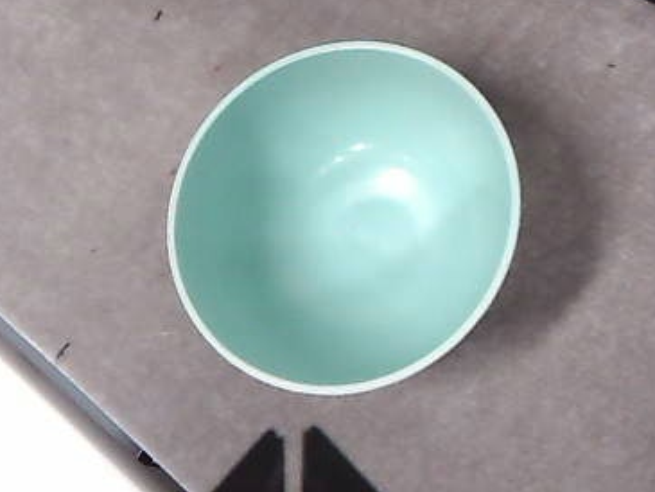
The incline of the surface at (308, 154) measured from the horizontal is 55 deg.
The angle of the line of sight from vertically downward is 21 deg.
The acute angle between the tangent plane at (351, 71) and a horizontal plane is 74 deg.
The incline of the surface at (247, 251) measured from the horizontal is 53 deg.
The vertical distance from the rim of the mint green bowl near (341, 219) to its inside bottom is 5cm.
